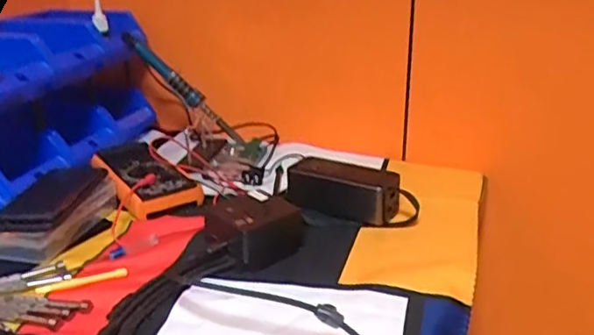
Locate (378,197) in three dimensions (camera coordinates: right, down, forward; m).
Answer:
(0.091, 0.033, 0.668)

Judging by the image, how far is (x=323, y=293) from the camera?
22.12 inches

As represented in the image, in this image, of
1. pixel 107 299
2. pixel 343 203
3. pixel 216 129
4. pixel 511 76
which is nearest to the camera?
pixel 511 76

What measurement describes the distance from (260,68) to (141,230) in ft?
1.244

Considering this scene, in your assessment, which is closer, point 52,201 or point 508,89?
point 508,89

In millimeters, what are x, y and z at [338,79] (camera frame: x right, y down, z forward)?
(58, -122, 835)

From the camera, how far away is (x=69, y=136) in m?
0.795

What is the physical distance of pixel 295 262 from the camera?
24.33 inches

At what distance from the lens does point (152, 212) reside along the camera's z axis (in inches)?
27.48

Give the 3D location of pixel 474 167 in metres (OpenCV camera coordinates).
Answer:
(0.235, 0.001, 0.799)

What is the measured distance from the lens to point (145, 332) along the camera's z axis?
20.12 inches

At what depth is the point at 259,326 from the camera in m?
0.519

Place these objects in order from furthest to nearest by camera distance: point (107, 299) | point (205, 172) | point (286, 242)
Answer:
point (205, 172) > point (286, 242) > point (107, 299)

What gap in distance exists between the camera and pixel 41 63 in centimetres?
72.4

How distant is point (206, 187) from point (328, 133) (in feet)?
1.005

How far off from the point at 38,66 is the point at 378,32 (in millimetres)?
406

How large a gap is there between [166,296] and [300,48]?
424mm

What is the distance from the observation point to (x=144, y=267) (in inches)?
23.82

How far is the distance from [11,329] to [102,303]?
7.7 cm

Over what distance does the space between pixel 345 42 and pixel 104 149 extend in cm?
36.5

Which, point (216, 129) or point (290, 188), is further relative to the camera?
point (216, 129)

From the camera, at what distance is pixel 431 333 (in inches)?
20.52

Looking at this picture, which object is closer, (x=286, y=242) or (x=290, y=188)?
(x=286, y=242)
